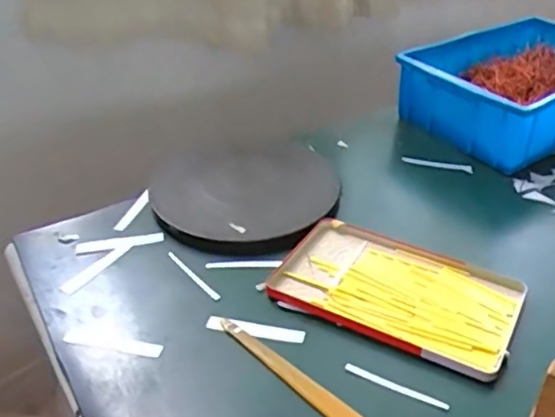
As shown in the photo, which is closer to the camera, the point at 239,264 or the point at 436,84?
the point at 239,264

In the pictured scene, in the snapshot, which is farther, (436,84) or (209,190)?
(436,84)

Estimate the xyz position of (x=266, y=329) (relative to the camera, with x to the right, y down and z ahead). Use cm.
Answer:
(-0.9, 9.7, 48.3)

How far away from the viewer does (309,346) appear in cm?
47.0

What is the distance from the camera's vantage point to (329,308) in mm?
500

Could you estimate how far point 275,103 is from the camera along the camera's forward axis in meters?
1.16

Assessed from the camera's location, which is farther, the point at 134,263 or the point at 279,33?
the point at 279,33

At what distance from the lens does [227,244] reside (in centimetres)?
56.0

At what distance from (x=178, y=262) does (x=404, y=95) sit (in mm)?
378

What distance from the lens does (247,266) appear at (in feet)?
1.79

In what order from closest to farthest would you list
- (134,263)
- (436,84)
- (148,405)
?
(148,405) < (134,263) < (436,84)

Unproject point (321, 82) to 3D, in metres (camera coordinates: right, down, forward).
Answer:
(0.084, -0.238, 1.147)

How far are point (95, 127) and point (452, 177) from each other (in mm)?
634

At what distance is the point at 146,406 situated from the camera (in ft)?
1.40

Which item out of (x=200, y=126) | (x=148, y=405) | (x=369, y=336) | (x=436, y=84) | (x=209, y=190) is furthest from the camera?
(x=200, y=126)

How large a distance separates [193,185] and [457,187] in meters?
0.30

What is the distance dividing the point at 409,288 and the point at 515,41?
19.16 inches

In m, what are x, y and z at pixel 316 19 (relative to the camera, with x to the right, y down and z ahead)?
(0.068, -0.326, 1.050)

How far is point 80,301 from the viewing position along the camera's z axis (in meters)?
0.51

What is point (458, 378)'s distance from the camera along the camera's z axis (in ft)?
1.44

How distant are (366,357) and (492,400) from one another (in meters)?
0.10

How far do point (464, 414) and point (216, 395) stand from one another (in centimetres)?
17.5

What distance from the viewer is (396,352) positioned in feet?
1.51
